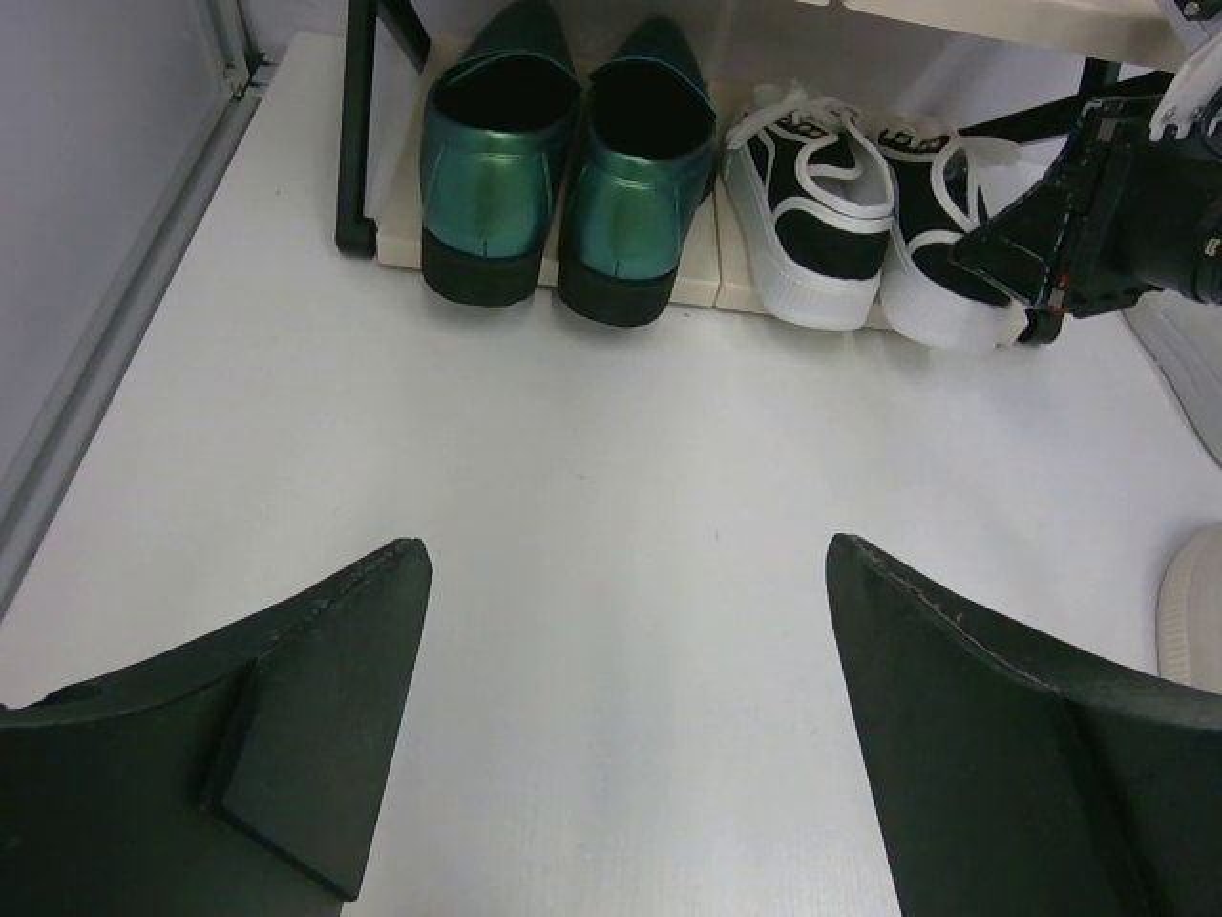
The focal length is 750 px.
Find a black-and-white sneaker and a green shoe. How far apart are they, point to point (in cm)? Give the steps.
Black-and-white sneaker: pixel (808, 180), depth ≈ 44.8 cm
Green shoe: pixel (503, 109), depth ≈ 43.6 cm
Gap in the image plane ≈ 18.6 cm
Depth gap = 44.8 − 43.6 = 1.2 cm
Distance = √(gap in the image plane² + depth gap²) = √(18.6² + 1.2²) = 18.6 cm
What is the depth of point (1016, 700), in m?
0.076
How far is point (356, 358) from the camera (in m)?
0.456
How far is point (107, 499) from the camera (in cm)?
38.5
